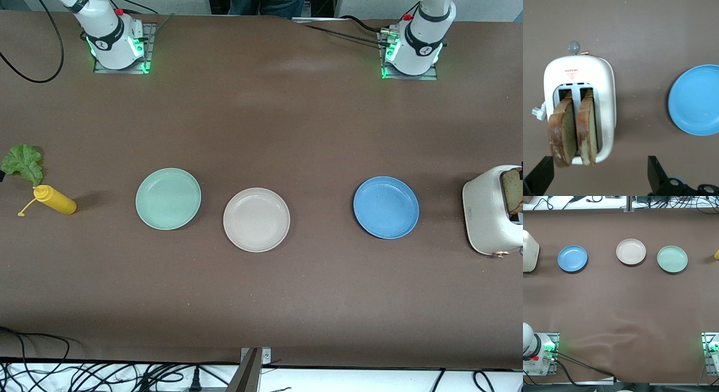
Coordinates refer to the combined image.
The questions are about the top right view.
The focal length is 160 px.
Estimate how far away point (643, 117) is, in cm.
47.2
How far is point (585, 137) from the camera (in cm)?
23.4
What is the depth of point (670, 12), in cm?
41.5
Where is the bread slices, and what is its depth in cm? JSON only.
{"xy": [571, 132], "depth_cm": 30.0}
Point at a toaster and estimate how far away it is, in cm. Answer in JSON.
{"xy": [603, 97], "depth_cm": 30.4}
